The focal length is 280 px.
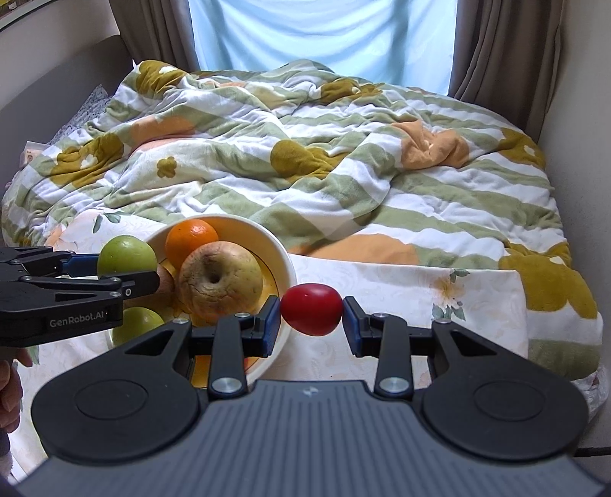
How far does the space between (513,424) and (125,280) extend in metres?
0.20

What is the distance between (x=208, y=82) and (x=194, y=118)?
0.734 feet

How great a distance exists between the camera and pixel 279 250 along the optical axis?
0.854 ft

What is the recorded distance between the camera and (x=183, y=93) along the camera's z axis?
0.78 meters

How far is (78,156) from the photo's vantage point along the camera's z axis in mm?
751

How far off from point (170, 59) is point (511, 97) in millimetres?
1633

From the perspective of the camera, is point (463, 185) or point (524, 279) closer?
point (524, 279)

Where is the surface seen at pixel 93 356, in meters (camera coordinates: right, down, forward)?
(-0.235, 0.133, 0.224)

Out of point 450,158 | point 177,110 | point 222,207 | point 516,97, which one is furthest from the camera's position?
point 516,97

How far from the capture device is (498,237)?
475mm

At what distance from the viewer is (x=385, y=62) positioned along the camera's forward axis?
1113mm

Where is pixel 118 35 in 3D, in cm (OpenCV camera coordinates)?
(-106.9, -112.3, 102.6)

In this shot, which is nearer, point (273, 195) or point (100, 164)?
point (273, 195)

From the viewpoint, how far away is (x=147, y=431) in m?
0.04

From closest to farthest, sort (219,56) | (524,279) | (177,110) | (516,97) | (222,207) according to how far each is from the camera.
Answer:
(524,279)
(222,207)
(177,110)
(516,97)
(219,56)

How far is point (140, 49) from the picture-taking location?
43.38 inches

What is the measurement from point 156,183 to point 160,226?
0.39 meters

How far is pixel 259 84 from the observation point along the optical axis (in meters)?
0.89

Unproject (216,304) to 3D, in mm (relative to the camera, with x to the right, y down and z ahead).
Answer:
(-71, 53, 207)

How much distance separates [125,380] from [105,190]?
903mm

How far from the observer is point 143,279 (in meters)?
0.18

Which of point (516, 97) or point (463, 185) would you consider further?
point (516, 97)

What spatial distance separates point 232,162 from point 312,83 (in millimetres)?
487
